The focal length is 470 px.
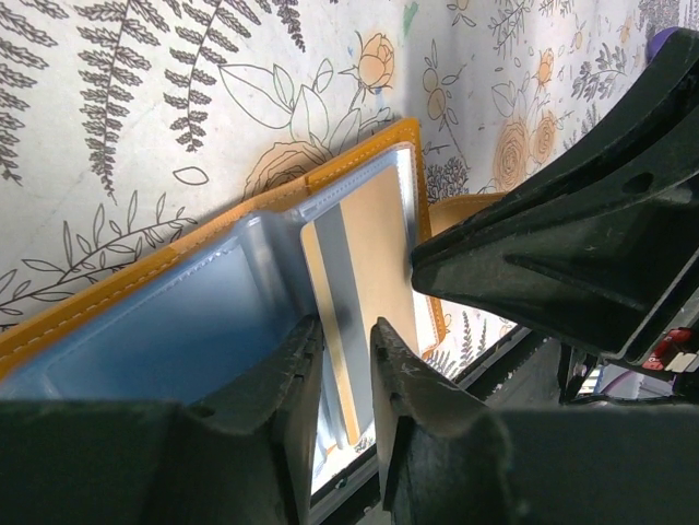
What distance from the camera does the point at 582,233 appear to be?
0.493 feet

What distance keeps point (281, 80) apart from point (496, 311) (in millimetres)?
108

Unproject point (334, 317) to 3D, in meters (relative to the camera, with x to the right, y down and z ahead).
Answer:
(-0.005, 0.017, 0.147)

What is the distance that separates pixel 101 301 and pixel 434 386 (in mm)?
75

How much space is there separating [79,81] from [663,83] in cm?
16.6

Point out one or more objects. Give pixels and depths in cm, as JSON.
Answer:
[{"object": "tan credit card", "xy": [372, 241], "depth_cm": 15.6}]

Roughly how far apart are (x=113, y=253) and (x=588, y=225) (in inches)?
5.37

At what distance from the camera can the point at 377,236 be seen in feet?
0.518

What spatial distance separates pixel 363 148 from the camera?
0.155 meters

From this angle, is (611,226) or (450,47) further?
(450,47)

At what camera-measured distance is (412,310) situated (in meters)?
0.186

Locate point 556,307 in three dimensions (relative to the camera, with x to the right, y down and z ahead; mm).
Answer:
(76, 17, 170)

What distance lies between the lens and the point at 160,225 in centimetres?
11.4

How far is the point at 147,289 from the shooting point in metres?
0.110

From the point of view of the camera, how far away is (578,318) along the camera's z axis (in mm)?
169

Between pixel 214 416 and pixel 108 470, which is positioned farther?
pixel 214 416

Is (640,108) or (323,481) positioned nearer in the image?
(640,108)

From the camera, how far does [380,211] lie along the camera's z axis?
157 mm
